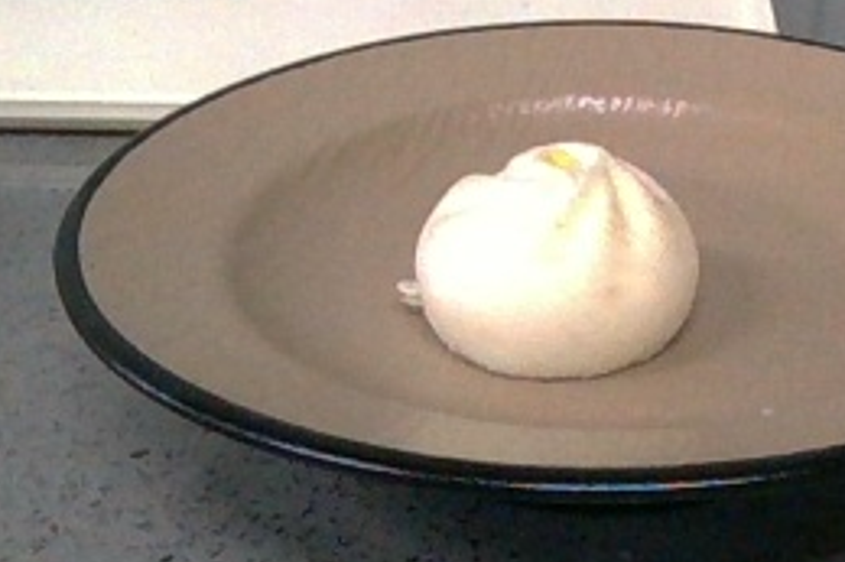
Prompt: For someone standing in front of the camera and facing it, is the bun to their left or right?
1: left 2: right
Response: 1

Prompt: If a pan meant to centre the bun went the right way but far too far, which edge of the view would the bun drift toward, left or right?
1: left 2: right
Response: 1

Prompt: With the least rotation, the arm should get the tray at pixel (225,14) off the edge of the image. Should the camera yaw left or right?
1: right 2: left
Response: 1

